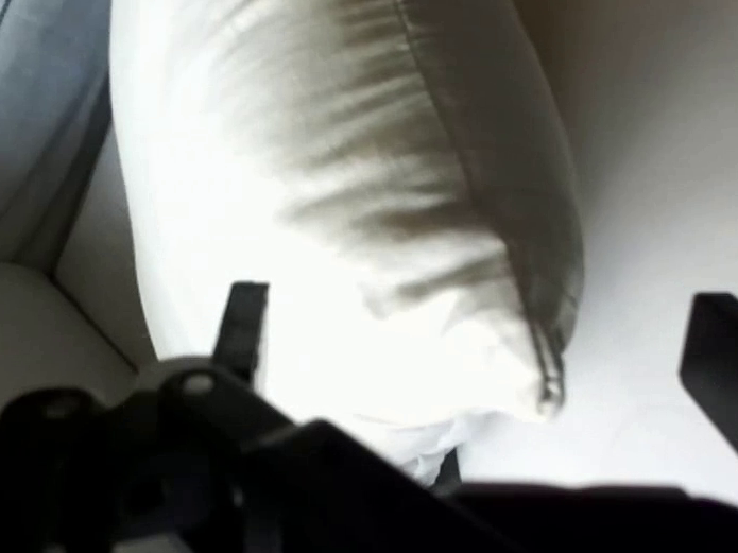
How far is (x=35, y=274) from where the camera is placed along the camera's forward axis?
2.233 feet

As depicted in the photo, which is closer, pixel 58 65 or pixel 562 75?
pixel 562 75

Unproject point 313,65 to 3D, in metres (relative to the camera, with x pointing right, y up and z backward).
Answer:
(-0.014, 0.054, -0.198)

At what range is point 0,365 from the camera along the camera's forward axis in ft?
1.832

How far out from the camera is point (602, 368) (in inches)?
12.76

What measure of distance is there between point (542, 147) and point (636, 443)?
6.71 inches

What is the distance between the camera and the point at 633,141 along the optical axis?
1.014 feet

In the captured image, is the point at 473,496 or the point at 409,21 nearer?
the point at 473,496

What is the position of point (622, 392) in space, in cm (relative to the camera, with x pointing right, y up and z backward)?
(10.0, -4.6, -32.0)

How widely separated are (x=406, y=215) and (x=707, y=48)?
180 mm

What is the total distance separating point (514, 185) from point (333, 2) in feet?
0.223

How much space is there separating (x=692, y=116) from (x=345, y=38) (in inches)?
6.39

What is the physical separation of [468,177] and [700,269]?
0.157m

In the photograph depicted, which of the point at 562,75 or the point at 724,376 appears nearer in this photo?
the point at 724,376

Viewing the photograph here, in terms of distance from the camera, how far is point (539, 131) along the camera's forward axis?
19.7cm

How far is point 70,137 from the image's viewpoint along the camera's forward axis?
26.01 inches

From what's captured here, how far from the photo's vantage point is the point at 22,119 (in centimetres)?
62.5

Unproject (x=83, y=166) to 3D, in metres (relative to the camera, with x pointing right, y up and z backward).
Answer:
(-0.258, 0.099, -0.682)

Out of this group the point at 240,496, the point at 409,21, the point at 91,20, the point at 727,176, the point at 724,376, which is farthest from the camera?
the point at 91,20

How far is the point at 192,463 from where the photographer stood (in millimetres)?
109

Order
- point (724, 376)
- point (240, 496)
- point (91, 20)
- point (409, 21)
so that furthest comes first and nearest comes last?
1. point (91, 20)
2. point (409, 21)
3. point (724, 376)
4. point (240, 496)

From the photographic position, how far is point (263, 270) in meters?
0.204
